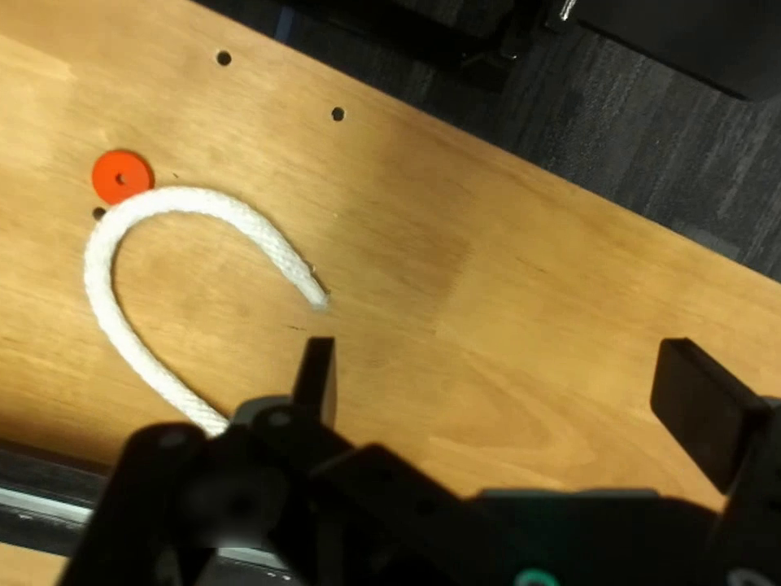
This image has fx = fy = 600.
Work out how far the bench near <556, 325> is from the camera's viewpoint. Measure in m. 0.453 m
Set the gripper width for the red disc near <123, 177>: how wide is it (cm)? 4.0 cm
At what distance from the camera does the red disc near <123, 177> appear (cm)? 39.7 cm
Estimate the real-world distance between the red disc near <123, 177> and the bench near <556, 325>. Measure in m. 0.325 m
